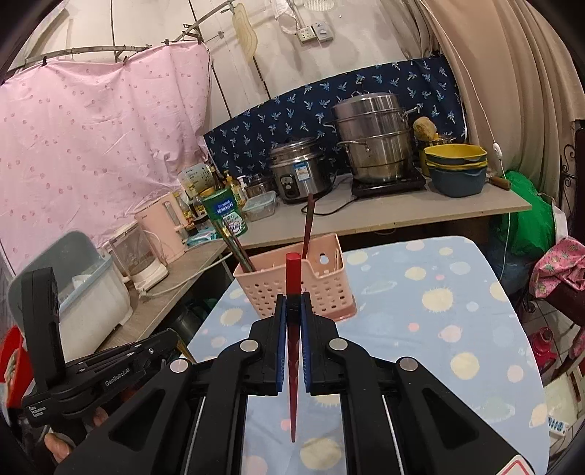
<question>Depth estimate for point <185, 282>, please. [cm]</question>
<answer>60.4 cm</answer>
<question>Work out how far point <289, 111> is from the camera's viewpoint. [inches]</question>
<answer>40.2 in</answer>
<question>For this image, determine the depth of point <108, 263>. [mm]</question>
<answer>464 mm</answer>
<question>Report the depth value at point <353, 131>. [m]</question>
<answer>0.699 m</answer>
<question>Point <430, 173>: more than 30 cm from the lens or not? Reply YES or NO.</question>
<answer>YES</answer>
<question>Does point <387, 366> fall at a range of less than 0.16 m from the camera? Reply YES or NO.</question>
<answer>YES</answer>
